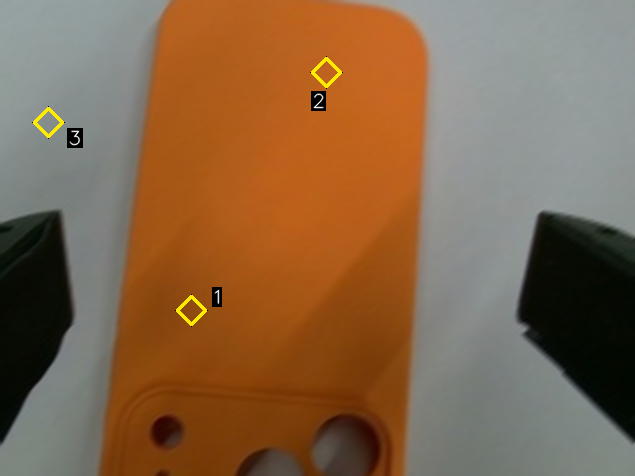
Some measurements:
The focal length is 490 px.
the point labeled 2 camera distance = 13.4 cm
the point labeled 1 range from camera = 12.0 cm
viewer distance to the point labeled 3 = 12.9 cm
